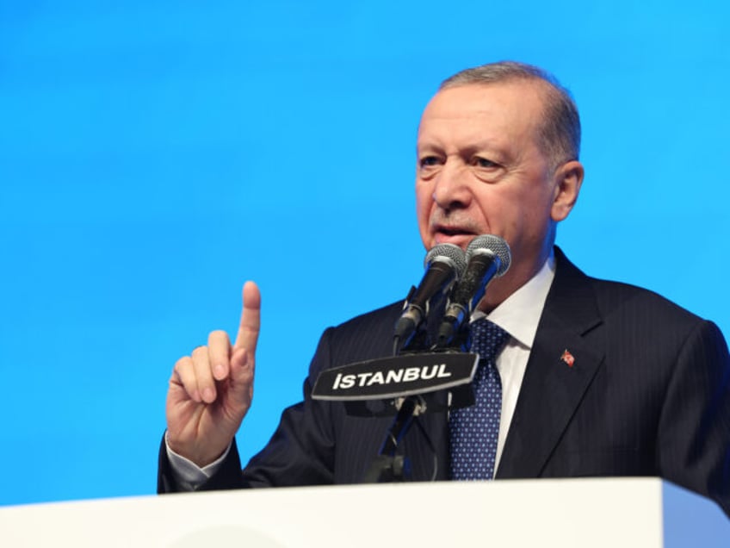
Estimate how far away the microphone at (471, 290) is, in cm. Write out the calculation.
Opposite edges: (496, 235), (452, 347)
Actual size across the view ≈ 14.2 cm
Size in pixels = √((496 - 452)² + (347 - 235)²) = 120 px
Focal length ≈ 4360 px
Distance = focal length · actual size / size in pixels = 4360 · 14.2 / 120 = 515.9 cm
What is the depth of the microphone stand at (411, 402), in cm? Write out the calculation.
Opposite edges: (404, 316), (404, 481)
Actual size across the view ≈ 18.9 cm
Size in pixels = 481 - 316 = 165 px
Distance = focal length · actual size / size in pixels = 4360 · 18.9 / 165 = 499.4 cm
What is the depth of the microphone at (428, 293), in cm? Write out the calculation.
Opposite edges: (463, 250), (394, 347)
Actual size across the view ≈ 14.1 cm
Size in pixels = √((463 - 394)² + (347 - 250)²) = 119 px
Distance = focal length · actual size / size in pixels = 4360 · 14.1 / 119 = 516.6 cm
